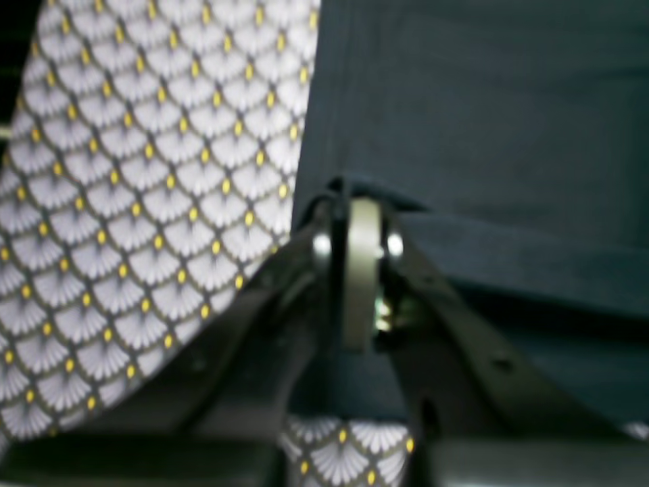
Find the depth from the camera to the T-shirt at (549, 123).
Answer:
23.6 cm
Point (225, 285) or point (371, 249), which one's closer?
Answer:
Point (371, 249)
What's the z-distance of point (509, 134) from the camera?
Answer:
23.7 cm
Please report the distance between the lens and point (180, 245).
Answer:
24.8 cm
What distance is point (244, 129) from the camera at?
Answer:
25.4 cm
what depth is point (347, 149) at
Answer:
24.4 cm
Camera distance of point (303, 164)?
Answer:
24.5 cm
